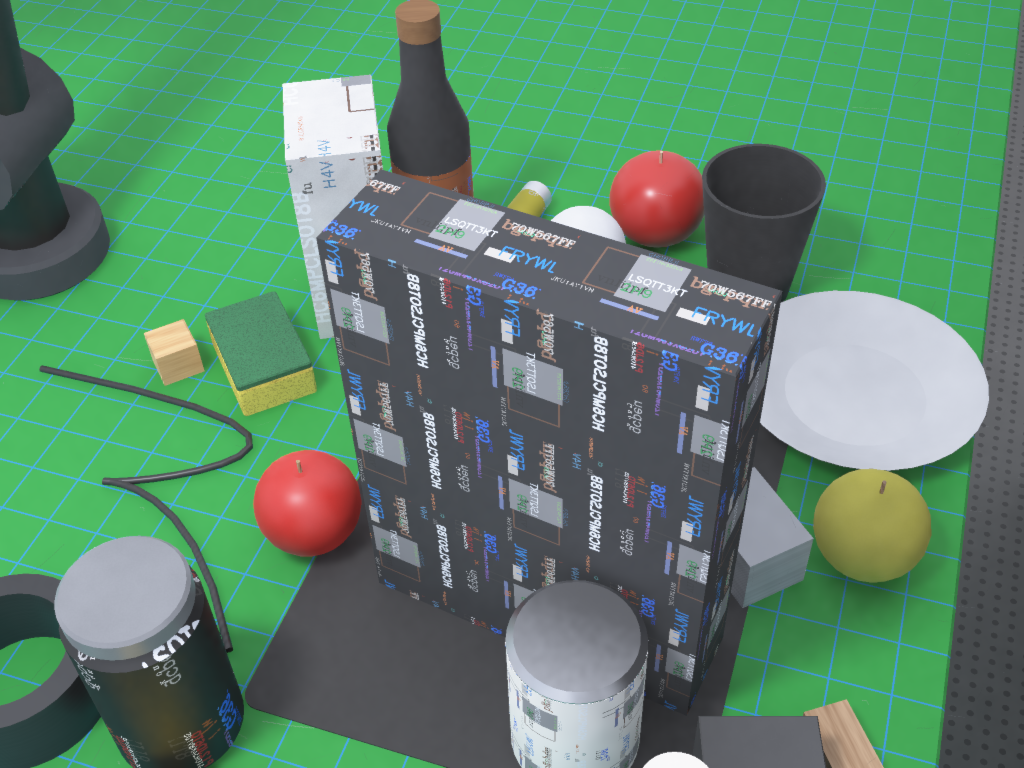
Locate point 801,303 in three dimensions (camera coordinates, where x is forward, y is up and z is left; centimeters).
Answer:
(94.6, 6.1, -21.8)

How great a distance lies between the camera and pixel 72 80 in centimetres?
122.6

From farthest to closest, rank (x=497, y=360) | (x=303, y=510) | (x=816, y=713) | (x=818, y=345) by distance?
(x=818, y=345) > (x=303, y=510) > (x=816, y=713) > (x=497, y=360)

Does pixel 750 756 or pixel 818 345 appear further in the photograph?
pixel 818 345

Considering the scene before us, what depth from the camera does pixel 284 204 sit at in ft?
3.555

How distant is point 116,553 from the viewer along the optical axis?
0.658 meters

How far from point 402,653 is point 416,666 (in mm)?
13

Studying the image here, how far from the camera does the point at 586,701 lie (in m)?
0.628

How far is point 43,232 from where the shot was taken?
99.6cm

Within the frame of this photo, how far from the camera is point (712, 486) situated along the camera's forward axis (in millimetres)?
585

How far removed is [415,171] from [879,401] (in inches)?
14.65

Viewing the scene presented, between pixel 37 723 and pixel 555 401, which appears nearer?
pixel 555 401

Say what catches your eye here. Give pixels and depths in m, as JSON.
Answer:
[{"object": "plate", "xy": [871, 382], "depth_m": 0.913}, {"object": "jar", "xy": [150, 653], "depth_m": 0.635}]

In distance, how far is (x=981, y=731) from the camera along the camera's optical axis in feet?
5.484

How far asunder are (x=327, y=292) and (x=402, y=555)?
210mm

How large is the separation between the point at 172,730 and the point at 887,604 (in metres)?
0.435

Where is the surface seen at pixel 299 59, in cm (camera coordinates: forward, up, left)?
(124.1, 32.0, 20.9)

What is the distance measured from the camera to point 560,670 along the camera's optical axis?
637 millimetres
